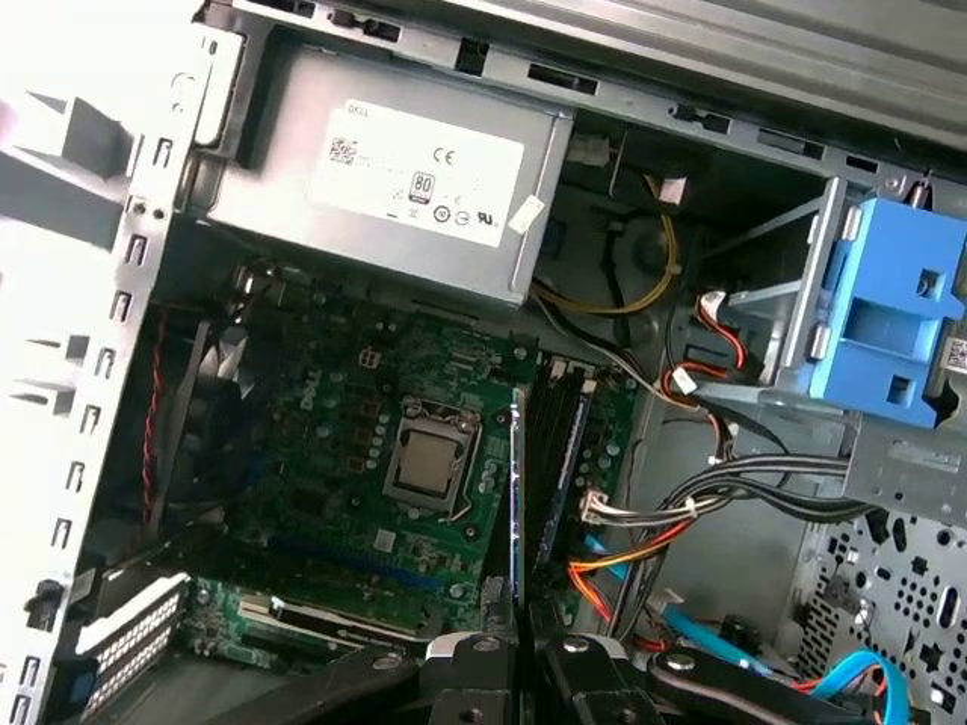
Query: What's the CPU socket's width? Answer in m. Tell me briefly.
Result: I'd put it at 0.048 metres.
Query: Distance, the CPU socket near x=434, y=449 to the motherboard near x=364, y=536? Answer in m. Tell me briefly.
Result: 0.072 metres or so.
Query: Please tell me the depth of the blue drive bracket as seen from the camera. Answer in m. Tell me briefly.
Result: Estimated at 0.227 metres.
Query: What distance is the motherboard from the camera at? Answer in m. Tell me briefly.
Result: Approximately 0.381 metres.
